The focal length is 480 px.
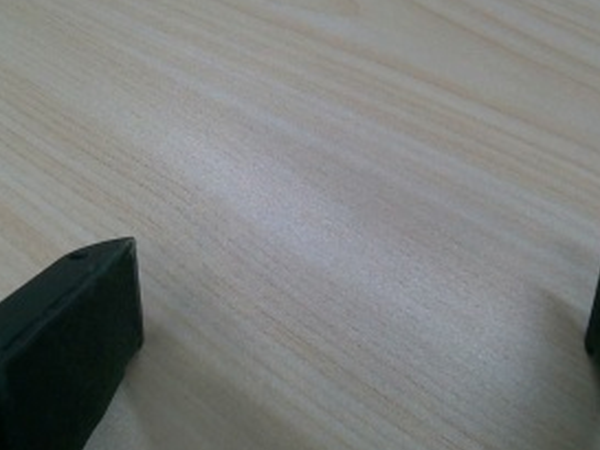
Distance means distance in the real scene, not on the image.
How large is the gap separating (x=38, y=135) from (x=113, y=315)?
7.5 cm

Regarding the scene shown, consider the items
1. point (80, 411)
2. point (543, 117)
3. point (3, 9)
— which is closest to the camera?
point (80, 411)

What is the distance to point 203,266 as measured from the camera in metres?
0.106

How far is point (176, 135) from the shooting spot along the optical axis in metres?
0.123

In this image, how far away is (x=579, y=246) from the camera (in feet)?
0.346

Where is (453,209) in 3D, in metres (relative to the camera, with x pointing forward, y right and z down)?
(0.111, 0.036, -0.004)

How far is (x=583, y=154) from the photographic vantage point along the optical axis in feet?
0.384

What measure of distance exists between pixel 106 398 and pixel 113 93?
87 mm

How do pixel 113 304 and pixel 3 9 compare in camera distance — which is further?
pixel 3 9

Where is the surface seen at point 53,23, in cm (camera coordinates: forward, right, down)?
(14.4, -7.3, -6.0)

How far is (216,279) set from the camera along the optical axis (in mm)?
105

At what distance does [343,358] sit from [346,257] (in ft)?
0.073

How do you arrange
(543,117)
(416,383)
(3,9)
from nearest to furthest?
(416,383), (543,117), (3,9)

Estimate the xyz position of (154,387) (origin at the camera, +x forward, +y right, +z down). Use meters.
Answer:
(0.095, -0.028, 0.032)

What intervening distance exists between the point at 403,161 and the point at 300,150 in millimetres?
26

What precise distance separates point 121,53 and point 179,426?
10.2 cm

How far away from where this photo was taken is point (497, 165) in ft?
0.381

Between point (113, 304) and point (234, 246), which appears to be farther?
point (234, 246)

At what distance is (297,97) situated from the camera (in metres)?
0.128

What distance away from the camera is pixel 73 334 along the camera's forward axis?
63 millimetres

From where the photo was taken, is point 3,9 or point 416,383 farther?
point 3,9

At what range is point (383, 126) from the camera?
0.123m

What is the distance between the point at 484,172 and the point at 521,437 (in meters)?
0.060
